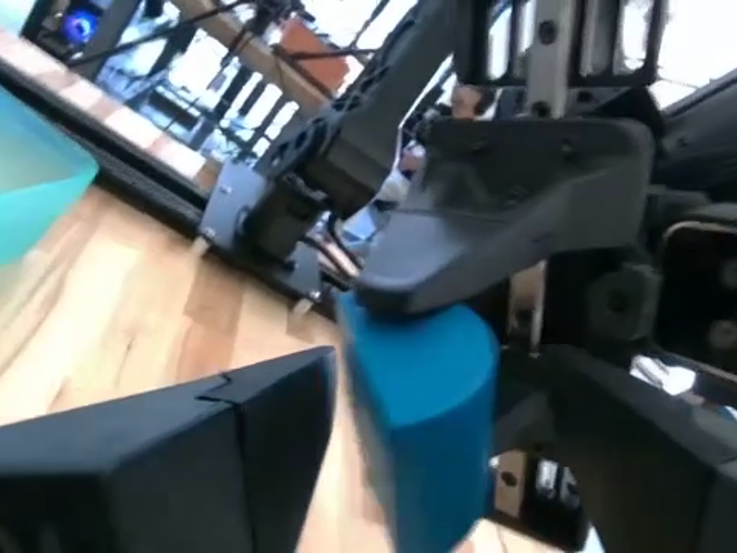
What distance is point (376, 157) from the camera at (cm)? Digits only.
42.6
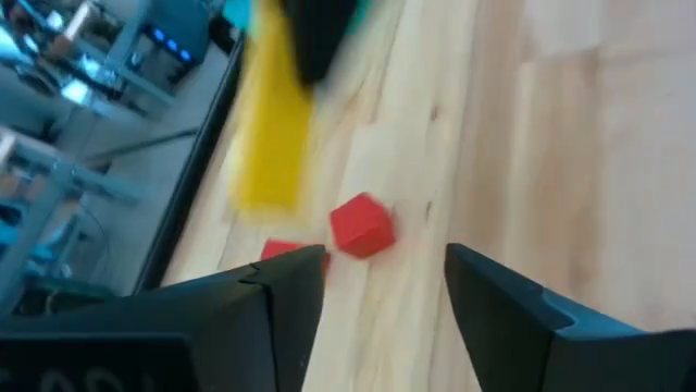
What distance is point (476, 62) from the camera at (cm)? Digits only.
25.7
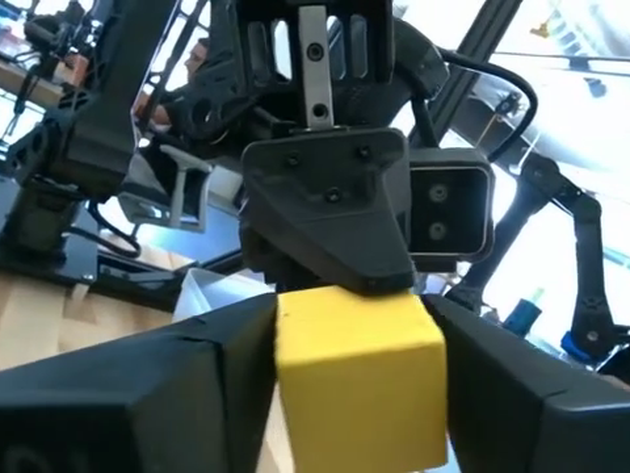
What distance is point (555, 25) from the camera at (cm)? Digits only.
357.3
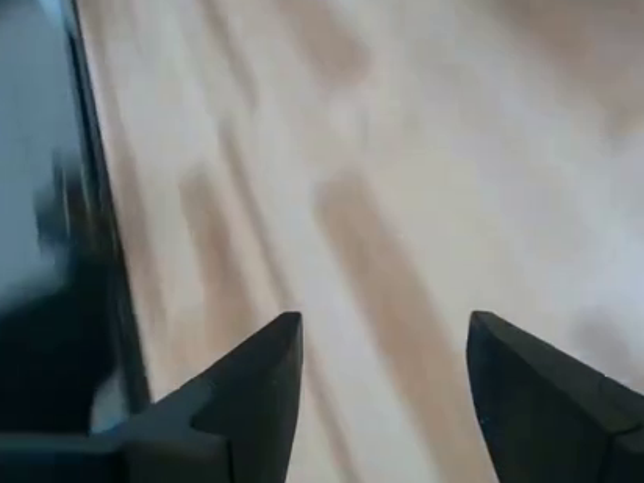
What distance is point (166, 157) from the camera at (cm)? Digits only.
39.9
